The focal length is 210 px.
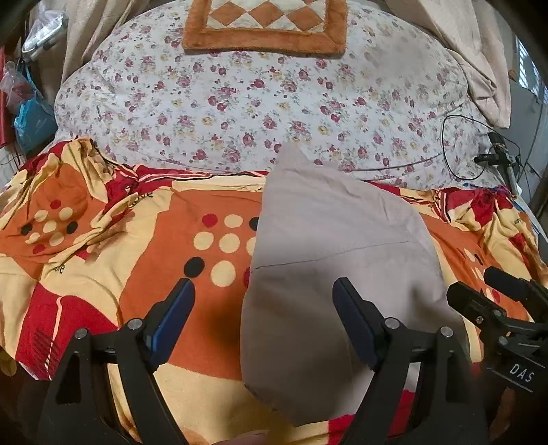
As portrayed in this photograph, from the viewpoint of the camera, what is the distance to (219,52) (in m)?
0.368

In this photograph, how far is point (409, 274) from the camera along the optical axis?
0.162 m

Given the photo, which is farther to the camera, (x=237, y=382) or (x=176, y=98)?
(x=176, y=98)

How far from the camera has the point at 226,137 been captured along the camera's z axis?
42.2 cm

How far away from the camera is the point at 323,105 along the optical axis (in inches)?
16.37

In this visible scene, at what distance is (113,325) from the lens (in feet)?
0.585

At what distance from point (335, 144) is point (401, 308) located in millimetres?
376

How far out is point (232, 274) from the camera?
242 millimetres

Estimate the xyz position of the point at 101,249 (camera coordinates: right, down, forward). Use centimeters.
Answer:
(-24.9, 3.9, 25.3)

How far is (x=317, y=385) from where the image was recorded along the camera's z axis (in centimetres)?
9.7

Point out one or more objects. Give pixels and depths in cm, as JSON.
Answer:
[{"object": "grey garment", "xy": [336, 260], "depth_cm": 18.3}, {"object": "floral quilt", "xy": [260, 103], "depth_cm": 41.3}]

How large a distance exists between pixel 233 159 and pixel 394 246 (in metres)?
0.360

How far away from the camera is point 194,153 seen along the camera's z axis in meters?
0.435

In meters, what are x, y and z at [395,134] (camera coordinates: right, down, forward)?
(0.325, -0.221, 0.417)

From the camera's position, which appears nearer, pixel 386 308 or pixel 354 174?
pixel 386 308

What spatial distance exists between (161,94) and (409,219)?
0.577 metres

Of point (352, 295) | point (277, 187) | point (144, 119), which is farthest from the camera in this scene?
point (144, 119)

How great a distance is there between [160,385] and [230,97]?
0.514 metres
